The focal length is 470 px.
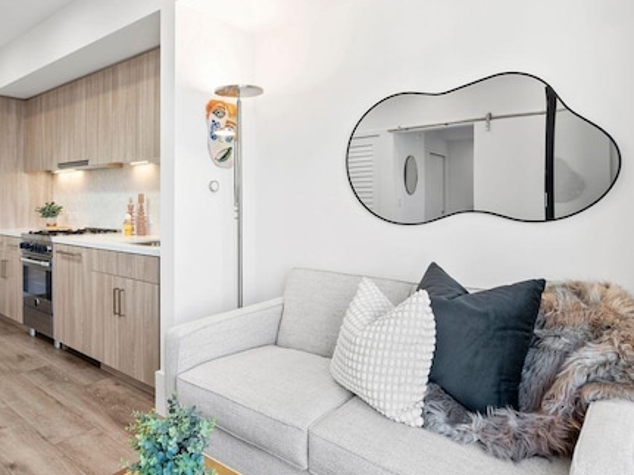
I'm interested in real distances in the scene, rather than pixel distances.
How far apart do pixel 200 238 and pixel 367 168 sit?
104 cm

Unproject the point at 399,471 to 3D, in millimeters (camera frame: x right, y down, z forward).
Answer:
(224, 662, 1424)

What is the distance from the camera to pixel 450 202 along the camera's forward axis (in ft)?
7.78

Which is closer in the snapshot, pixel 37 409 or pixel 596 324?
pixel 596 324

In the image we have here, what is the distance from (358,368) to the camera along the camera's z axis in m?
1.78

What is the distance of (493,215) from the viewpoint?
2260mm

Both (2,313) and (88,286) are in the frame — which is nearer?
(88,286)

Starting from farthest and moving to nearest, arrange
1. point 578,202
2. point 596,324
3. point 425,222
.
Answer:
1. point 425,222
2. point 578,202
3. point 596,324

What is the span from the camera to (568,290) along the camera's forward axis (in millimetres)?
1849

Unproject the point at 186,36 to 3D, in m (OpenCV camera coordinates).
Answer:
(-0.75, -1.16, 2.58)

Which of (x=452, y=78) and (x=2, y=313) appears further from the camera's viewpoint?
(x=2, y=313)

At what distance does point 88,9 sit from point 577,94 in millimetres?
3041

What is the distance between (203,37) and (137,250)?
1.37 meters

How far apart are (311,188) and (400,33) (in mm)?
976

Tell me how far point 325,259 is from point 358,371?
110cm

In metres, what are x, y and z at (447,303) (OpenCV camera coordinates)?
(0.45, 0.23, 1.76)

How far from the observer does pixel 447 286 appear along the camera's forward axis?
192cm

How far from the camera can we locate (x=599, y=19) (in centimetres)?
198

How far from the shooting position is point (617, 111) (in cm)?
198

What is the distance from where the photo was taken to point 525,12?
6.97 ft

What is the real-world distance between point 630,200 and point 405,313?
1.00 metres

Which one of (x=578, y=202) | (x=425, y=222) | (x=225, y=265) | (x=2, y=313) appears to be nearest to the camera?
(x=578, y=202)

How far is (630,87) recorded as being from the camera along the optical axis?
1.94 meters
